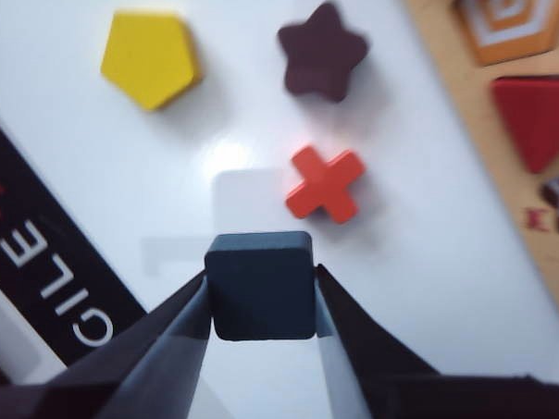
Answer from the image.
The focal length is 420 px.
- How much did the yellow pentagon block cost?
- I can't tell the yellow block's cost from a photo.
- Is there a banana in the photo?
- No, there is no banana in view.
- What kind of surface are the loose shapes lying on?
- A smooth white surface
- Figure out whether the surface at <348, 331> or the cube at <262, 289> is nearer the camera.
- The closer one is the surface at <348, 331>.
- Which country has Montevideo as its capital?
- Uruguay
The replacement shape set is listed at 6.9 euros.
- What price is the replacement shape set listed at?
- 6.9 euros
